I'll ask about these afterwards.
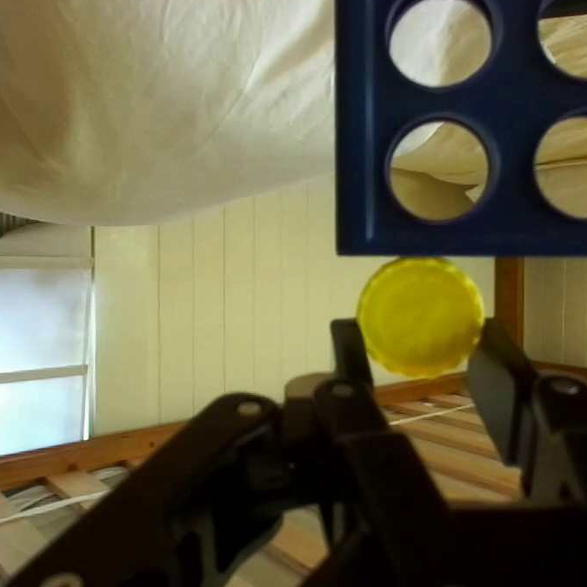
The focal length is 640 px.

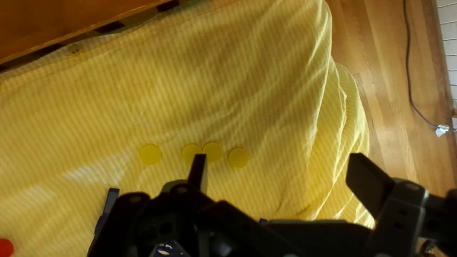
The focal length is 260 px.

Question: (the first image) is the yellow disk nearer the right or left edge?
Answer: right

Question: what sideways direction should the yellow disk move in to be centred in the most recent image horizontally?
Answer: right

